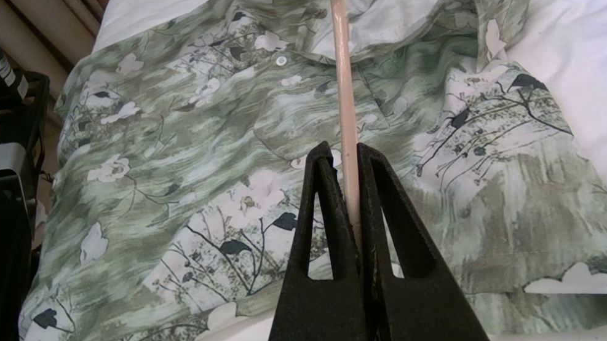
Let me know whether point (448,241) is farther from the camera than 20 inches. Yes or no? Answer: No
Give me the depth of point (197,175). Report lengths in inches. Answer: 15.2 inches
If you stretched a string from point (218,147) straight to point (240,161), how long would it be, in inches? Answer: 1.7 inches
